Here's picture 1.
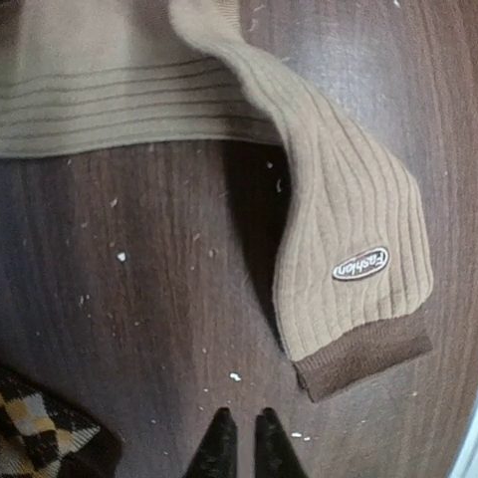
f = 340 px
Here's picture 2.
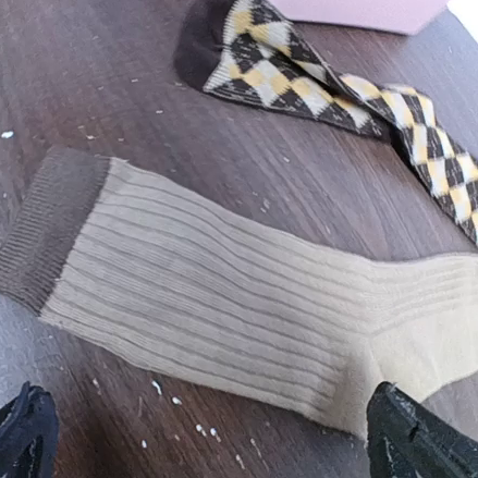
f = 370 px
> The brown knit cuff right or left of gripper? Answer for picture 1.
right
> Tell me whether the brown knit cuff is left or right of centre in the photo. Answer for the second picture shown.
left
